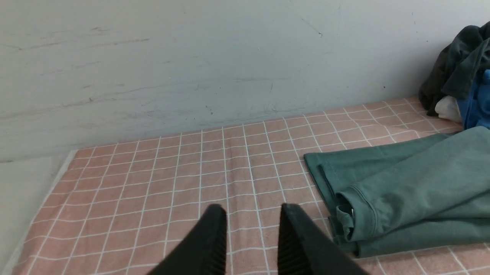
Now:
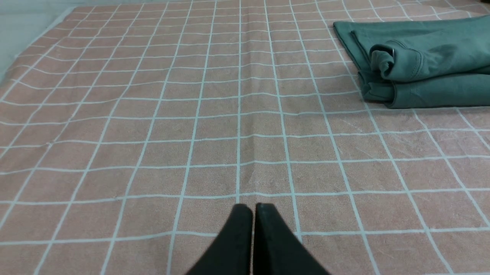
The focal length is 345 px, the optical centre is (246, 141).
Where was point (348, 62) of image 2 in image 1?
[319, 202]
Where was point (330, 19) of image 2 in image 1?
[301, 148]
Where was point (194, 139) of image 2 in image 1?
out of view
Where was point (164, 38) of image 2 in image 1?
[160, 184]
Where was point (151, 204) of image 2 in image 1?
out of view
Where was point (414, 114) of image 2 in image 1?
[378, 263]
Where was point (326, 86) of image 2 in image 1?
hidden
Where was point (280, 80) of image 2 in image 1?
[264, 228]
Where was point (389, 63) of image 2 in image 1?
[350, 228]
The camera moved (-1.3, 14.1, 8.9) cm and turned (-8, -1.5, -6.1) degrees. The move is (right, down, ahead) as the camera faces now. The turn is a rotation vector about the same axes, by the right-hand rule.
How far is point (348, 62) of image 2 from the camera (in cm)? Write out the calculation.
In image 1: (319, 202)
Lens distortion: small
Without the rotation = (319, 202) rotated by (8, 1.5, 6.1) degrees = (323, 161)
Shift in y = 161 - 62 = 99 px
Pixels from centre = 161 - 141 = 20 px
Depth = (focal length * move down - pixels from centre * move ahead) / shift = (345 * 14.1 - 20 * 8.9) / 99 = (4864.5 - 178) / 99 = 4686.5 / 99 = 47.3 cm
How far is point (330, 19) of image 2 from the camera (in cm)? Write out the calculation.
In image 1: (301, 148)
Lens distortion: small
Without the rotation = (301, 148) rotated by (8, 1.5, 6.1) degrees = (312, 106)
Shift in y = 106 - 19 = 87 px
Pixels from centre = 106 - 141 = -35 px
Depth = (focal length * move down - pixels from centre * move ahead) / shift = (345 * 14.1 - (-35) * 8.9) / 87 = (4864.5 - (-311.5)) / 87 = 5176 / 87 = 59.5 cm
